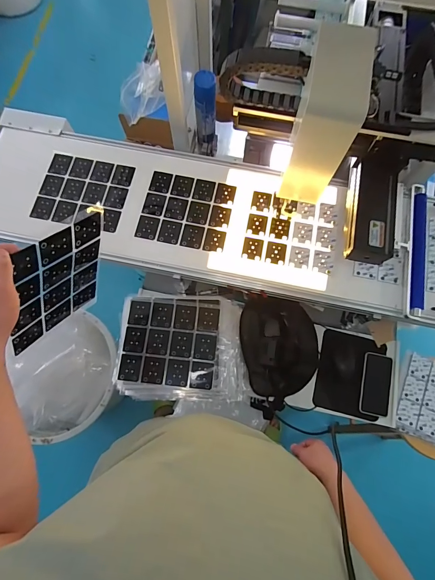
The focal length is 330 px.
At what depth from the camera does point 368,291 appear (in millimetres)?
837

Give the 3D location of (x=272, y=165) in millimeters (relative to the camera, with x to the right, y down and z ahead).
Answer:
(157, -359, 949)

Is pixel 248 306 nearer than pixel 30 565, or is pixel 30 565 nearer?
pixel 30 565

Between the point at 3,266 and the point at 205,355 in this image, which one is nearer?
the point at 3,266

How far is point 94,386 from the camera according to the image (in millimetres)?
1183

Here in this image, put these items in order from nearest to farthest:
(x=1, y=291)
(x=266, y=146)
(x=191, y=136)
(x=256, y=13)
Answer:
(x=1, y=291) → (x=266, y=146) → (x=191, y=136) → (x=256, y=13)

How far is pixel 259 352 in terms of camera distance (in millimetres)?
880

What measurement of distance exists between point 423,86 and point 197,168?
0.694 metres

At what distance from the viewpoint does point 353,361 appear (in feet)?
2.932

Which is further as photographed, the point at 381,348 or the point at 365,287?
the point at 381,348

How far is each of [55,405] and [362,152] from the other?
121.3 cm

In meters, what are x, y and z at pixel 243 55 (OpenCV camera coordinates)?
(0.048, -0.439, 0.615)

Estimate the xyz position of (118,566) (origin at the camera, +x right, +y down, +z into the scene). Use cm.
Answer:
(-6.5, 18.1, 21.6)

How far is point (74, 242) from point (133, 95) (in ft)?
1.912

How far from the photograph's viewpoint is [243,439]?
481mm

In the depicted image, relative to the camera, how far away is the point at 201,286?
0.991m

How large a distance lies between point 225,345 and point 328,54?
0.635 m

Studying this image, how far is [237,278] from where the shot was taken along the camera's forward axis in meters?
0.846

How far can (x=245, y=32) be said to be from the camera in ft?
7.347

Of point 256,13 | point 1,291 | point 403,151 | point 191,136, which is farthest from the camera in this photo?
point 256,13

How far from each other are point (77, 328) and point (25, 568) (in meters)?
0.945

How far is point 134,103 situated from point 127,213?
0.331m

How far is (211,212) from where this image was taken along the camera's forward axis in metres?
0.887
